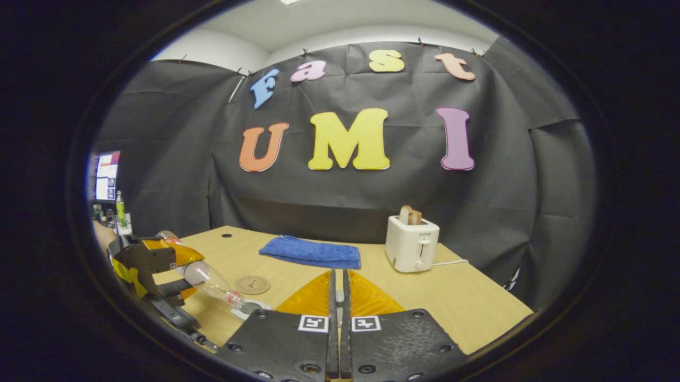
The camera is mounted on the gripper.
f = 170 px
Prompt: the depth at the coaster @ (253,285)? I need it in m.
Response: Approx. 0.336 m

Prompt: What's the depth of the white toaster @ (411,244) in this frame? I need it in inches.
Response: Approx. 16.3 in

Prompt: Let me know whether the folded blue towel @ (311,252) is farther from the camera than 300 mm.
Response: Yes

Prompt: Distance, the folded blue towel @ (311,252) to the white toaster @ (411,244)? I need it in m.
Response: Approx. 0.336 m

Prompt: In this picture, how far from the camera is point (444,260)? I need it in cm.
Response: Approx. 47.1 cm

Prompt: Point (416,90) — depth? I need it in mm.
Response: Approx. 594 mm

